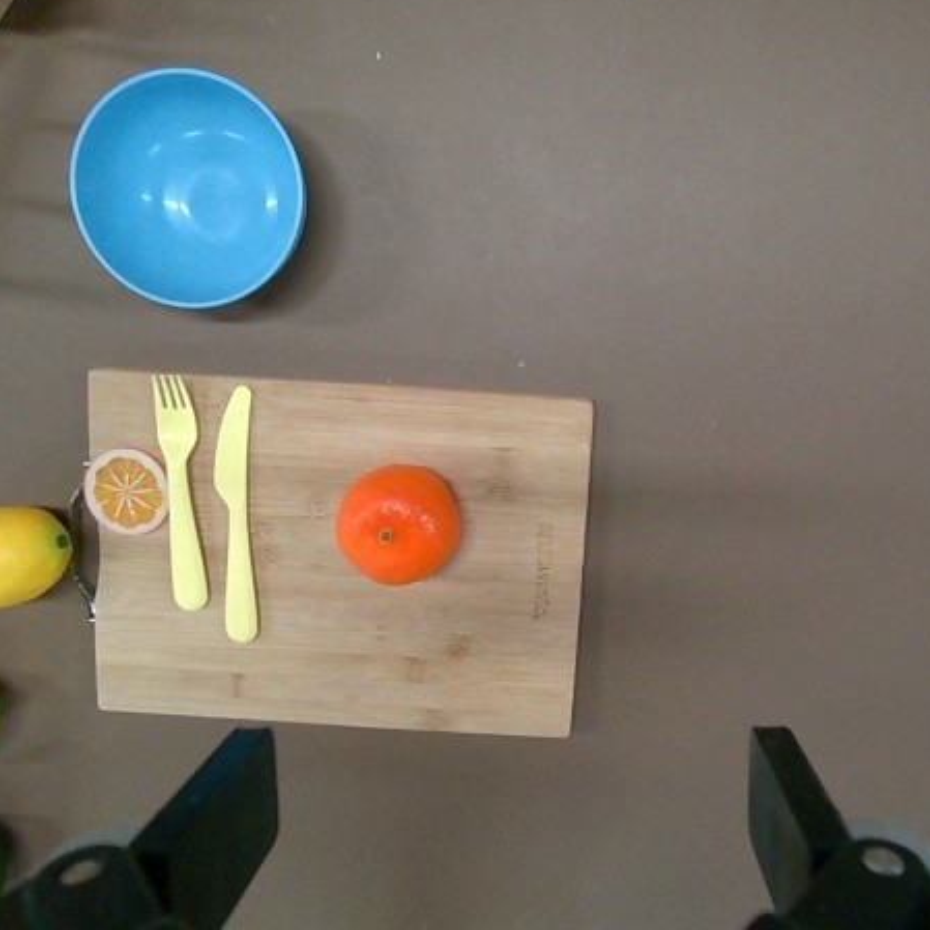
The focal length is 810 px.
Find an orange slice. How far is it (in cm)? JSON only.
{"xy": [125, 479], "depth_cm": 52.9}
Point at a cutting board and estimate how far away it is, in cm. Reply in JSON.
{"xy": [469, 649], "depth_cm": 55.4}
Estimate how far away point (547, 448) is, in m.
0.533
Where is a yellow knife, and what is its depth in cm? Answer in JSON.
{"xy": [235, 433], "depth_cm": 52.6}
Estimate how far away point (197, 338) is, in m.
0.532
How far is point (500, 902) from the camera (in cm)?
59.7
